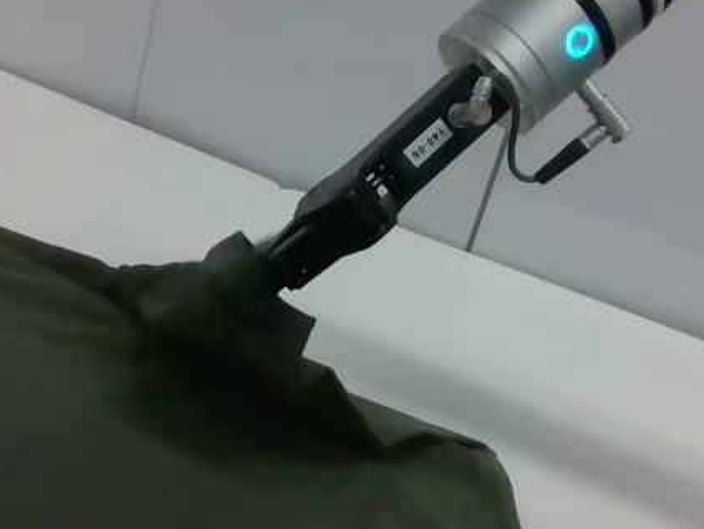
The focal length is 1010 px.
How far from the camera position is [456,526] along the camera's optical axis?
44.9cm

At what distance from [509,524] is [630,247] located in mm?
448

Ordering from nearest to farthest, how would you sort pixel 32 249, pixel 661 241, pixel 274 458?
pixel 274 458
pixel 32 249
pixel 661 241

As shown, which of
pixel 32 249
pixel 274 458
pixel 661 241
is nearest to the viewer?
pixel 274 458

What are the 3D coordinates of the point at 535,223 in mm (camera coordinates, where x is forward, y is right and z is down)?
(886, 157, -35)

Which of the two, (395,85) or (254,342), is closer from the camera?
(254,342)

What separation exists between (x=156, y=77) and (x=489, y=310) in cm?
44.2

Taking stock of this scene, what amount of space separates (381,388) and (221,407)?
0.116 metres

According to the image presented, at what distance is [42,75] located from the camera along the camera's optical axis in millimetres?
1055

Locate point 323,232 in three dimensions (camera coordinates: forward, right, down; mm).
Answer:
(475, -13, -15)

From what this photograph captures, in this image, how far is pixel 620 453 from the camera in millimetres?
585

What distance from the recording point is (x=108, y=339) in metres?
0.530

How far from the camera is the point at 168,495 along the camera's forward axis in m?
0.409

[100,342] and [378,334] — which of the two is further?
[378,334]

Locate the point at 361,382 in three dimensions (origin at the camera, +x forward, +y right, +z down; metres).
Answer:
(0.578, 0.006, 0.067)

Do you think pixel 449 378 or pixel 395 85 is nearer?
pixel 449 378

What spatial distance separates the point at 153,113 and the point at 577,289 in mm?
449

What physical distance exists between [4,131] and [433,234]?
38.9 cm

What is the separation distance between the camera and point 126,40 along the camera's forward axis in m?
1.007

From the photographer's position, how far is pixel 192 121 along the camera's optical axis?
996 millimetres

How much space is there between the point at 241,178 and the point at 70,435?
20.82 inches

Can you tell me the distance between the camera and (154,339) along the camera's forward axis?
1.760ft

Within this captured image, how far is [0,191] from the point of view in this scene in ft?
2.335
